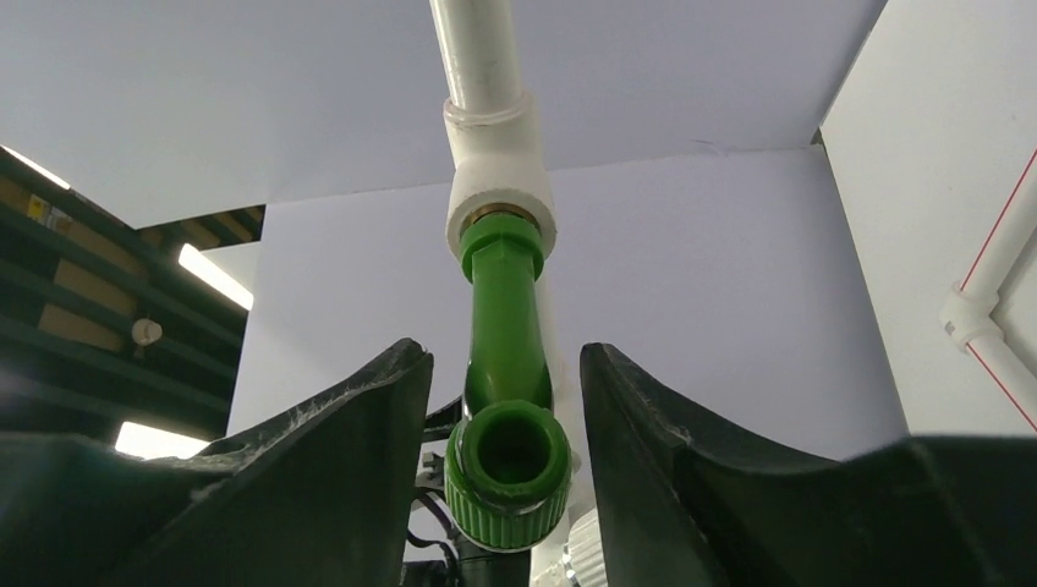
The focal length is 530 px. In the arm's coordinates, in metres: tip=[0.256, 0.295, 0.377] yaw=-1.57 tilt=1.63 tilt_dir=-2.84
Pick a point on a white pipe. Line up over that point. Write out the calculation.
White pipe: pixel (490, 54)
Where the gripper would land: right of the picture
Offset right in the picture ≈ -0.020 m
Offset up in the picture ≈ -0.094 m
Picture right, in the arm's axes = (cos(yaw), sin(yaw)) = (cos(-1.57), sin(-1.57)) = (0.001, -1.000)
Picture up, in the arm's axes = (-sin(yaw), cos(yaw)) = (1.000, 0.001)
Move = offset right × picture right + offset up × picture up = -0.020 × (0.001, -1.000) + (-0.094) × (1.000, 0.001) = (-0.094, 0.020) m
Goal = tip + move = (0.256, 0.295) + (-0.094, 0.020) = (0.162, 0.315) m
Length of the move = √((-0.094)² + 0.020²) = 0.096 m
Lined up already (within 0.02 m)? 0.096 ≥ 0.02, so no
